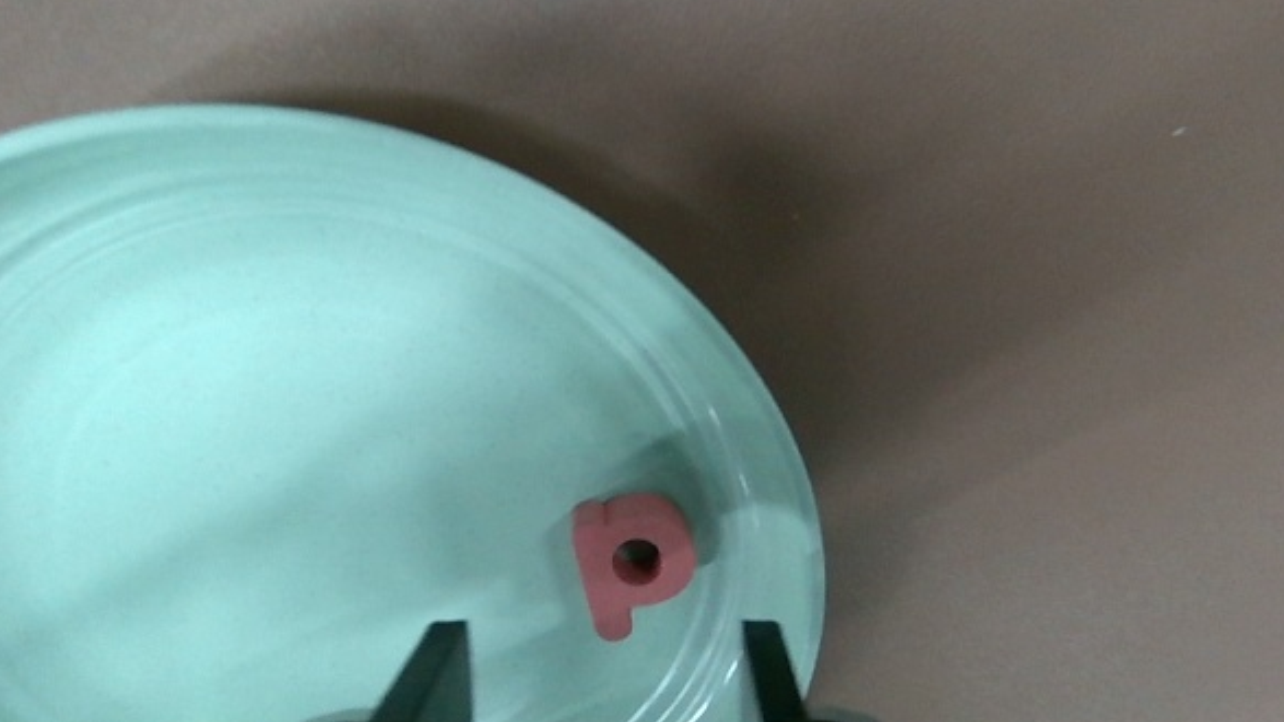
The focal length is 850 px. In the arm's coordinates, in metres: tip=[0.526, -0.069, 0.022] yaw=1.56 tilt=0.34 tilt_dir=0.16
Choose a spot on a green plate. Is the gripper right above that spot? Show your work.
Green plate: at (213, 447)
Where the gripper would land: (602, 608)
Error right in the image ≈ -0.075 m
Error up in the image ≈ 0.038 m
Image right, in the arm's axes = (cos(yaw), sin(yaw)) = (cos(1.56), sin(1.56)) = (0.011, 1.000)
Image up, in the arm's axes = (-sin(yaw), cos(yaw)) = (-1.000, 0.011)
Move = error right * image right + error up * image up = -0.075 * (0.011, 1.000) + 0.038 * (-1.000, 0.011) = (-0.039, -0.075) m
Target = tip + move = (0.526, -0.069) + (-0.039, -0.075) = (0.487, -0.144) m
Distance to move = sqrt((-0.039)^2 + (-0.075)^2) = 0.085 m
Lined up (within 0.02 m)? 0.085 >= 0.02, so no
